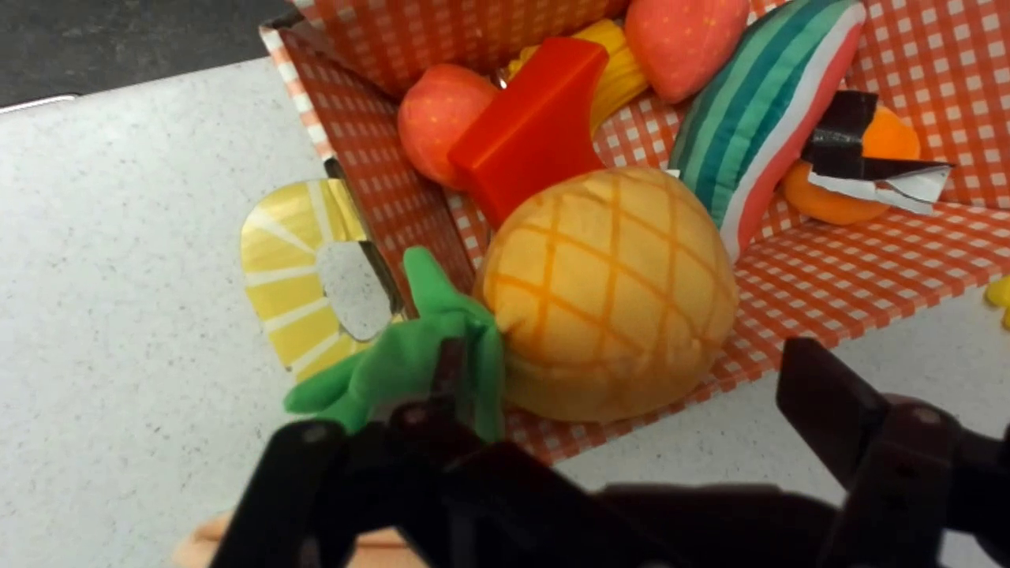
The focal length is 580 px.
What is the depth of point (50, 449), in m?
0.294
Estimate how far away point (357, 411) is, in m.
0.151
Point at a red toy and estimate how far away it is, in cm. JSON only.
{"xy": [524, 148], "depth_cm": 21.9}
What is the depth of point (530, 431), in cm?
22.3
